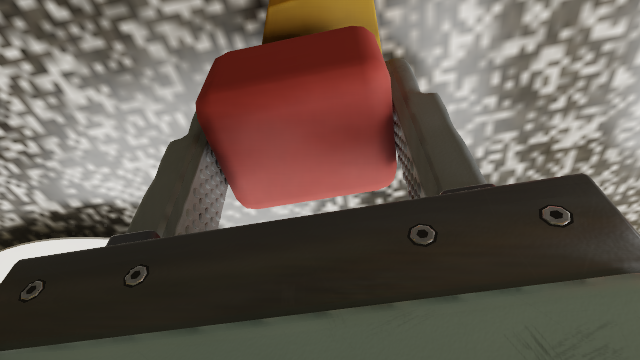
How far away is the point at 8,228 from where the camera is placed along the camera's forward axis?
27.0 cm

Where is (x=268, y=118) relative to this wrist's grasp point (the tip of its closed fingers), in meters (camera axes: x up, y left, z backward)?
(-0.015, 0.009, 0.042)

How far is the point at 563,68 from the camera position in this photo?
0.199m

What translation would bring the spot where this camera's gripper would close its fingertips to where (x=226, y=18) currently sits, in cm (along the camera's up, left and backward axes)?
(4.5, 3.9, -2.8)

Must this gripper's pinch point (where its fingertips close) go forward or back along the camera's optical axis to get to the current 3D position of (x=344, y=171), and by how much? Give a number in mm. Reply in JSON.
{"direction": "back", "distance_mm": 27}

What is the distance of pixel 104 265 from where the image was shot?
2.73 inches

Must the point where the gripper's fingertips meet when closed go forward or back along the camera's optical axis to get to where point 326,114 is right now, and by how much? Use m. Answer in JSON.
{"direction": "back", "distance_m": 0.042}

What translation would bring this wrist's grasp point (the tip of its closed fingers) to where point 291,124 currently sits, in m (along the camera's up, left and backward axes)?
(-0.016, 0.003, 0.040)

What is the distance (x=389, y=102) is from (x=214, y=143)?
0.055 m

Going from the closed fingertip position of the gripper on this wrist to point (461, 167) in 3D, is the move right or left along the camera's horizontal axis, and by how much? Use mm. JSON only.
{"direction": "right", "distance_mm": 39}

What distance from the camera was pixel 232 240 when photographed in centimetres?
6.8

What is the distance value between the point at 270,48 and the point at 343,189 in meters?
0.053

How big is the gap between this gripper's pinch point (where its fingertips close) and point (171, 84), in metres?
0.091

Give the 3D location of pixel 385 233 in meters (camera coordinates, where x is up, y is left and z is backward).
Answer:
(-0.009, -0.011, -0.062)

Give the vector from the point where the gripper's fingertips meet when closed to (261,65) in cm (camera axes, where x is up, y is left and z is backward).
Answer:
(0.3, 1.2, 3.6)

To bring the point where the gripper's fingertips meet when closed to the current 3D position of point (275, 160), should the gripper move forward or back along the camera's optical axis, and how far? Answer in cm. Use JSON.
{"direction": "back", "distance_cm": 3.1}

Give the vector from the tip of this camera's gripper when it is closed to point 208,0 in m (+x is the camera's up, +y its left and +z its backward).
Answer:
(0.051, 0.046, -0.022)

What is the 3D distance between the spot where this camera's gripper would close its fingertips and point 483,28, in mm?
103

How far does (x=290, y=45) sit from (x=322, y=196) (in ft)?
0.169

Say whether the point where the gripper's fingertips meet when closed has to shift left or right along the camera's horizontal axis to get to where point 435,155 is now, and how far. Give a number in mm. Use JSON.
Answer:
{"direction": "right", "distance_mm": 35}
